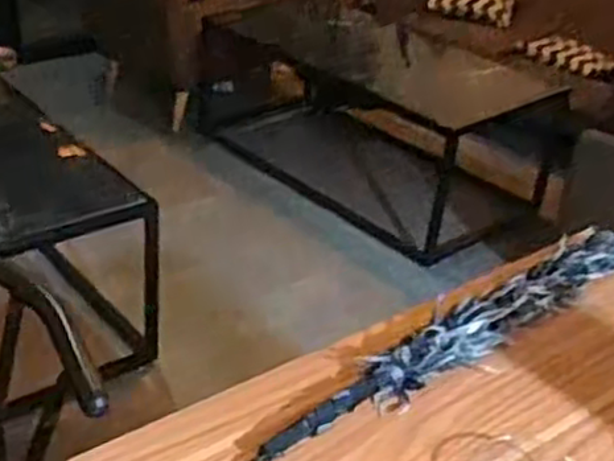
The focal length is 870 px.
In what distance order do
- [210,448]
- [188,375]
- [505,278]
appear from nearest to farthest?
[210,448] → [505,278] → [188,375]

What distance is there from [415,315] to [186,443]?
290mm

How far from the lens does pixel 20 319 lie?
1.02 metres

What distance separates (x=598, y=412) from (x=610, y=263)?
0.21m

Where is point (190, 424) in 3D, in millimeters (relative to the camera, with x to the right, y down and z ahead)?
(-115, 191, 854)

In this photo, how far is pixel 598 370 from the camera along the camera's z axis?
991 mm

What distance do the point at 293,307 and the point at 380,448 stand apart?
1.88 m

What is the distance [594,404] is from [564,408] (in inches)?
3.87

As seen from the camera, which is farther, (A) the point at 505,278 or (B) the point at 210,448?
(A) the point at 505,278

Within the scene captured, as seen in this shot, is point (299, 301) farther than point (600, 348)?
Yes

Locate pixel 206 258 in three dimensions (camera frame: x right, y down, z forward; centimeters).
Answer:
(-32.1, 8.8, 276.0)

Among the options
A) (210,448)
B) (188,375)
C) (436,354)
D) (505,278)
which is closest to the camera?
(210,448)

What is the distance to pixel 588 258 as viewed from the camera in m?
1.11

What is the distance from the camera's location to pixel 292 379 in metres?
0.92

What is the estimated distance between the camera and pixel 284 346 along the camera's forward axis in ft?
8.70

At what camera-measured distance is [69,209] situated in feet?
7.90

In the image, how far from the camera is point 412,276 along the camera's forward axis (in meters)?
2.65

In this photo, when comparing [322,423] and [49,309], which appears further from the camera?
[49,309]

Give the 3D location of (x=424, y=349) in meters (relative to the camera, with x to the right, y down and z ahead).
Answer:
(0.120, 0.123, 0.915)

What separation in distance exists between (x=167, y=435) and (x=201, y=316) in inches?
74.43

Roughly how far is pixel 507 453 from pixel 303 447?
192 mm

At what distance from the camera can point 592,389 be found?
0.99 meters

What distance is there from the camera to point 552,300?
101.5 cm
